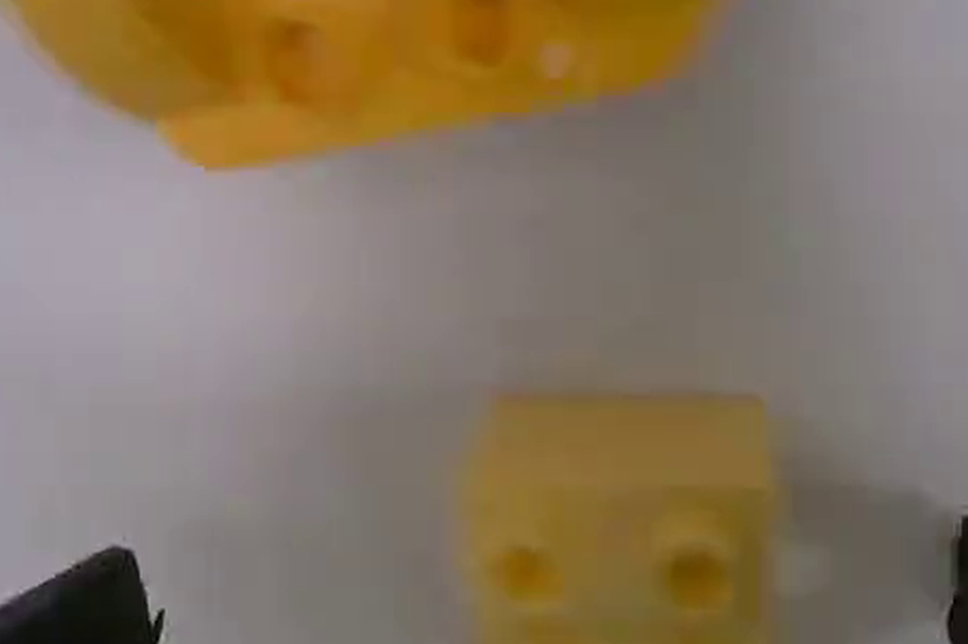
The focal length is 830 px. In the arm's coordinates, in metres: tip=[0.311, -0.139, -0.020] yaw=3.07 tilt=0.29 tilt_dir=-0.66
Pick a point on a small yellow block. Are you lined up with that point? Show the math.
Small yellow block: pixel (623, 598)
Going straight down, the gripper lands at: (551, 590)
Offset right in the picture ≈ 0.010 m
Offset up in the picture ≈ 0.006 m
Picture right, in the arm's axes = (cos(yaw), sin(yaw)) = (cos(3.07), sin(3.07)) = (-0.997, 0.072)
Picture up, in the arm's axes = (-sin(yaw), cos(yaw)) = (-0.072, -0.997)
Move = offset right × picture right + offset up × picture up = 0.010 × (-0.997, 0.072) + 0.006 × (-0.072, -0.997) = (-0.010, -0.005) m
Goal = tip + move = (0.311, -0.139) + (-0.010, -0.005) = (0.301, -0.144) m
Distance to move = √((-0.010)² + (-0.005)²) = 0.011 m
Lined up (within 0.02 m)? 0.011 < 0.02, so yes
